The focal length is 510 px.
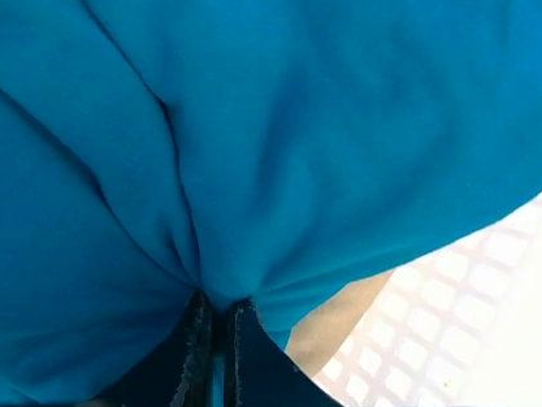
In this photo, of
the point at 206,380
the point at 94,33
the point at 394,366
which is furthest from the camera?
the point at 394,366

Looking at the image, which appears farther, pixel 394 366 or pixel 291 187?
pixel 394 366

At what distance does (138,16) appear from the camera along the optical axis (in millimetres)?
116

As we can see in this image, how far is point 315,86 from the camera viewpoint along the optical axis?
0.13 metres

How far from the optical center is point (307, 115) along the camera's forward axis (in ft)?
0.41

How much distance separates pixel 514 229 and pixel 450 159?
155 millimetres

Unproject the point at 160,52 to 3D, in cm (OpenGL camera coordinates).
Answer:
(-2.6, 3.5, -11.8)

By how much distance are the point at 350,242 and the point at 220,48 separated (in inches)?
2.30

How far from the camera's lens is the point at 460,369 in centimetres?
26.6

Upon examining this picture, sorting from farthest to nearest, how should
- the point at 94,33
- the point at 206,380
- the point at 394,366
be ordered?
the point at 394,366 > the point at 94,33 > the point at 206,380

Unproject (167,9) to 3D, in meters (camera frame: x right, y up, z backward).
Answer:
(-0.024, 0.044, -0.116)

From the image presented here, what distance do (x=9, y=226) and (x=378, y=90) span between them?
0.10m

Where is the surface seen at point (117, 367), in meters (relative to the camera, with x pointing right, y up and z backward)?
(-0.043, -0.046, -0.141)

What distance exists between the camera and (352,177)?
0.422ft

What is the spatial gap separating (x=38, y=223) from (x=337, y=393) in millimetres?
175

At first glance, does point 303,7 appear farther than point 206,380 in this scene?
Yes

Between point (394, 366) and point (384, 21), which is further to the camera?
point (394, 366)

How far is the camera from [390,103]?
127 mm

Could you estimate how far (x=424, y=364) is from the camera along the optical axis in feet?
0.85

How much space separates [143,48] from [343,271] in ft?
0.26

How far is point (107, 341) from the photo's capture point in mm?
139

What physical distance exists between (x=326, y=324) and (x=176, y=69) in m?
0.10

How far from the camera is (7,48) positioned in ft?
0.37
